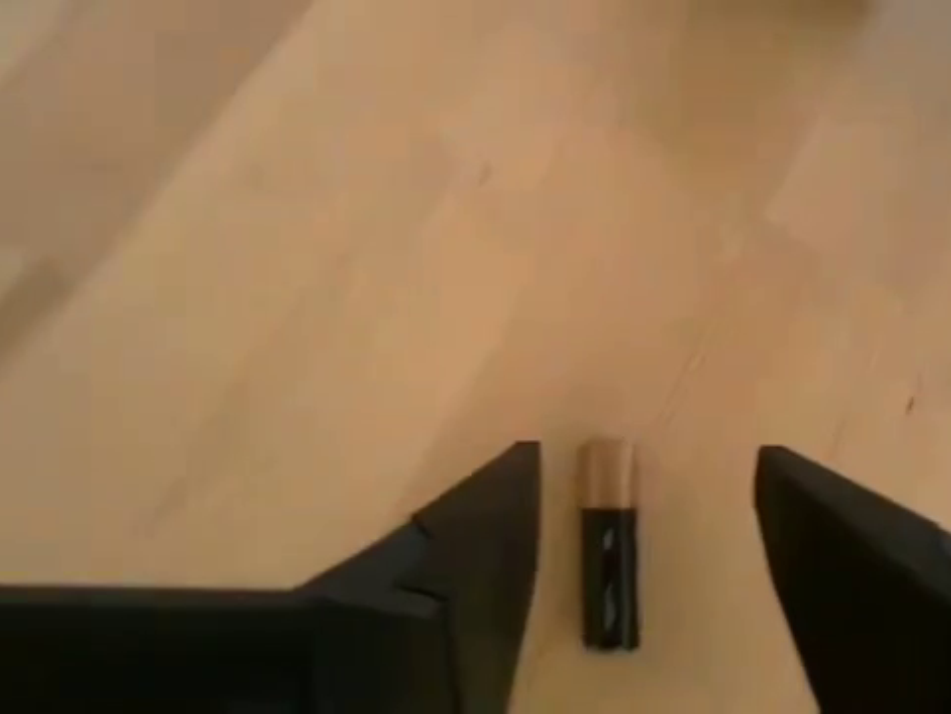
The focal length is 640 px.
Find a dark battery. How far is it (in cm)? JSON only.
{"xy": [609, 455], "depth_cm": 15.9}
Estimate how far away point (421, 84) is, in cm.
17.8
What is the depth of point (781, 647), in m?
0.159
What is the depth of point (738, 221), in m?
0.182
